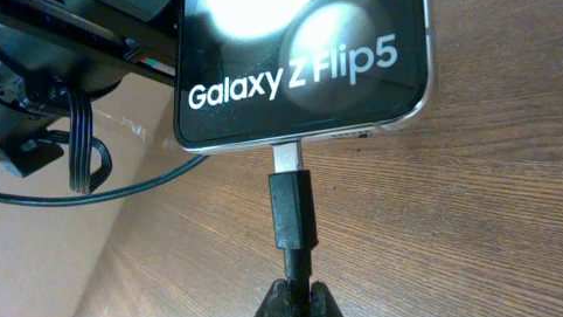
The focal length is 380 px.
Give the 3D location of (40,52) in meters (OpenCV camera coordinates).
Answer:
(-0.085, -0.037, 0.139)

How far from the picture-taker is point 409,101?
2.90 inches

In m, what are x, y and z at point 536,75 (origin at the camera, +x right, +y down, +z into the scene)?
(0.142, -0.046, 0.200)

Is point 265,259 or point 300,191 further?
point 265,259

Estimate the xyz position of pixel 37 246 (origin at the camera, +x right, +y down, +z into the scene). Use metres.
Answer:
(-0.410, 0.148, 0.663)

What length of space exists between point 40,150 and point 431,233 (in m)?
0.219

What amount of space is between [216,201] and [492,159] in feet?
0.998

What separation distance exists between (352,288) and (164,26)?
0.629 feet

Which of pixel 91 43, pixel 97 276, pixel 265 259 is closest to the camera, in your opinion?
pixel 91 43

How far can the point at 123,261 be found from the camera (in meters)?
0.602

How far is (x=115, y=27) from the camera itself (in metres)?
0.118

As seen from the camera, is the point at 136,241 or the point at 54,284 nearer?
the point at 136,241

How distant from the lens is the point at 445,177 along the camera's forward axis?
22.0 cm

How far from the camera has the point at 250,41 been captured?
0.097 m

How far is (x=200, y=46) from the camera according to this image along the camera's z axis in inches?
4.20

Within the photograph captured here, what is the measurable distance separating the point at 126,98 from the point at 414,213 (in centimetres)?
62.0

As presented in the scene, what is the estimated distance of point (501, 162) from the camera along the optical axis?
0.197 m

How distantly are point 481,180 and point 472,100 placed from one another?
55mm

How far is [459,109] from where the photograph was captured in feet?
0.759

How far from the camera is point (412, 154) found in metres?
0.246

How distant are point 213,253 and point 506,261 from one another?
0.945 ft

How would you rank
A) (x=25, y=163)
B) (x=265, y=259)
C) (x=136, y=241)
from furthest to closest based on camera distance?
(x=136, y=241)
(x=265, y=259)
(x=25, y=163)

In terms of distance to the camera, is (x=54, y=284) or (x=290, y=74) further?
(x=54, y=284)
